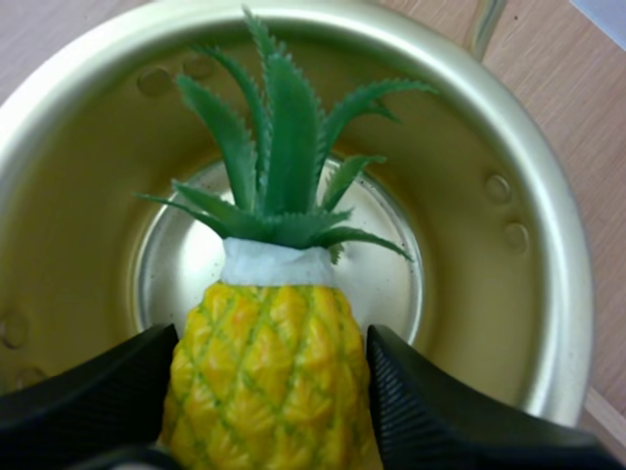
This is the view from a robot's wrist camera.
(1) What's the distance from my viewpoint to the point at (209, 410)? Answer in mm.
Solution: about 83 mm
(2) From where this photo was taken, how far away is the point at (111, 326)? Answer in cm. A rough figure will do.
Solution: about 14 cm
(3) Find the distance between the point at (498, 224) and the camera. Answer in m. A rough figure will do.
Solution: about 0.12 m
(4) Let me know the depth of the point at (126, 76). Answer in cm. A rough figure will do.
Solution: about 10 cm
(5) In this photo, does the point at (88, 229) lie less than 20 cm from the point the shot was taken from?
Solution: yep
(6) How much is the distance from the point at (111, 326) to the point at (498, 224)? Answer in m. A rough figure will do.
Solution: about 0.14 m
